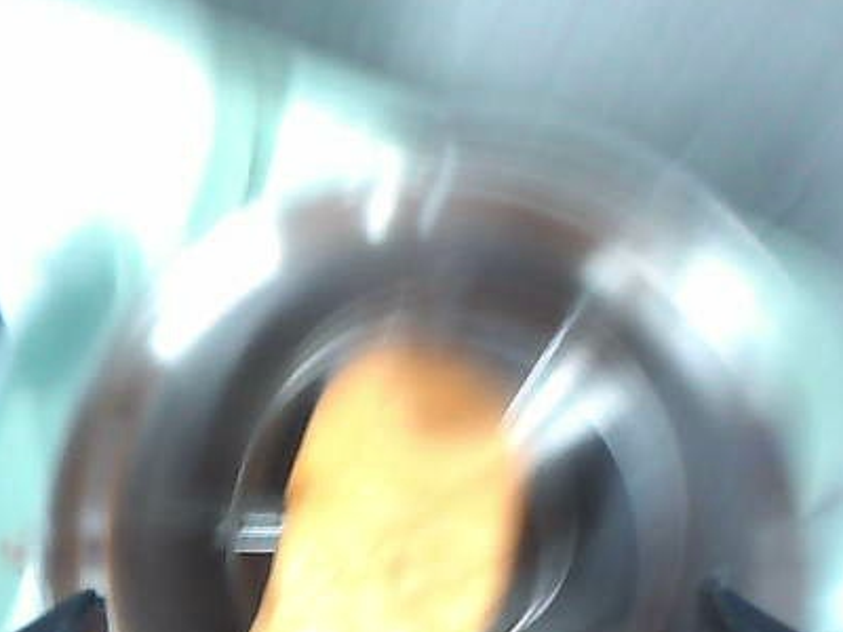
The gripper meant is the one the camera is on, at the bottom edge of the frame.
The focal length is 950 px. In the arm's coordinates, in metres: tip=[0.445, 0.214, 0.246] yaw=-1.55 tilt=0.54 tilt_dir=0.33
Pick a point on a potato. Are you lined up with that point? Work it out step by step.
Potato: pixel (405, 498)
Going straight down, the gripper lands at: (465, 584)
Offset right in the image: about -0.012 m
Offset up in the image: about 0.017 m
Image right, in the arm's axes = (cos(yaw), sin(yaw)) = (cos(-1.55), sin(-1.55)) = (0.021, -1.000)
Image up, in the arm's axes = (-sin(yaw), cos(yaw)) = (1.000, 0.021)
Move = offset right * image right + offset up * image up = -0.012 * (0.021, -1.000) + 0.017 * (1.000, 0.021) = (0.017, 0.012) m
New position = tip + move = (0.445, 0.214) + (0.017, 0.012) = (0.462, 0.226) m
Length of the move = sqrt(0.017^2 + 0.012^2) = 0.021 m
Lined up (within 0.02 m)? 0.021 >= 0.02, so no
